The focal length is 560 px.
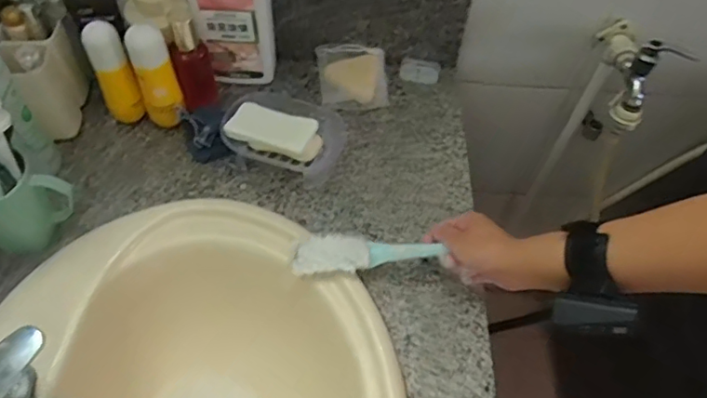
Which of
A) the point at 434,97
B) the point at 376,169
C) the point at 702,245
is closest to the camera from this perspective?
the point at 702,245

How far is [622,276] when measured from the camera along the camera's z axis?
1.540 feet

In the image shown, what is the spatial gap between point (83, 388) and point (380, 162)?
431 mm

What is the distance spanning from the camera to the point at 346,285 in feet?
2.051

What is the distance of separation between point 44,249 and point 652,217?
64.0 centimetres

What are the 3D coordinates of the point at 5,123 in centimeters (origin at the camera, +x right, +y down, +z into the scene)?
(-33.3, -7.2, 53.8)

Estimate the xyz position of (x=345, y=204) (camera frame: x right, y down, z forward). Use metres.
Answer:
(-0.010, 0.006, 0.700)

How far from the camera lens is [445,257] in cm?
60.3

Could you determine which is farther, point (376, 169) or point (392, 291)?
point (376, 169)

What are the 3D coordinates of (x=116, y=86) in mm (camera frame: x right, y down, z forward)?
(-292, -139, 694)

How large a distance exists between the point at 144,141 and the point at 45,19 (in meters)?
0.184

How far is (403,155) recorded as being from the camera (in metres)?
0.745

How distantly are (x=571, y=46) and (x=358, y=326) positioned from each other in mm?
500

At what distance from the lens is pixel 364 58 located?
780 millimetres

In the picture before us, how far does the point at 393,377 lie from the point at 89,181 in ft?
1.434

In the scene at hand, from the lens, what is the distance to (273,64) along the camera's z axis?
0.790 m

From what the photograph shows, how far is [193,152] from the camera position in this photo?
734 mm

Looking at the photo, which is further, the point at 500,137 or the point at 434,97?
the point at 500,137

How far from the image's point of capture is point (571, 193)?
1014mm

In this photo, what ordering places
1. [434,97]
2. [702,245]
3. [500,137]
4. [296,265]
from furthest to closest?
[500,137], [434,97], [296,265], [702,245]

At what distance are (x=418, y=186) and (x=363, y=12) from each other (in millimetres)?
247

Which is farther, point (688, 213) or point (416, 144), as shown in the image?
point (416, 144)

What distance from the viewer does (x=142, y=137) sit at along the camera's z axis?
743 millimetres
